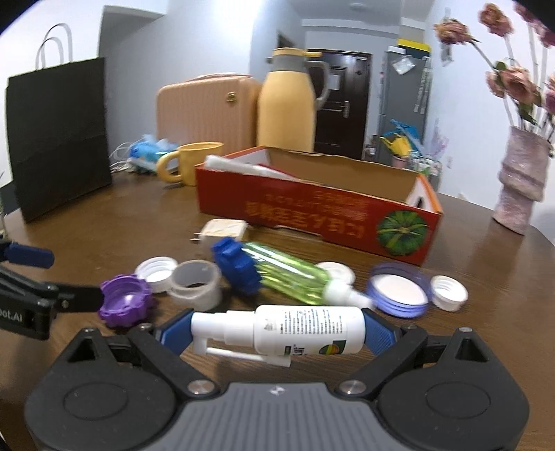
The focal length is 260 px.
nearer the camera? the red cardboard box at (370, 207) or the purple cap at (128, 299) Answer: The purple cap is nearer.
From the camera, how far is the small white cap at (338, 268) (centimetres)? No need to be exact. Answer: I'd estimate 25cm.
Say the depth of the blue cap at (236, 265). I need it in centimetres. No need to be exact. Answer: The camera is 19cm from the blue cap at (236, 265).
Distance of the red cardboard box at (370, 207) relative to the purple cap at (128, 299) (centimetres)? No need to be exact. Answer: Approximately 26cm.
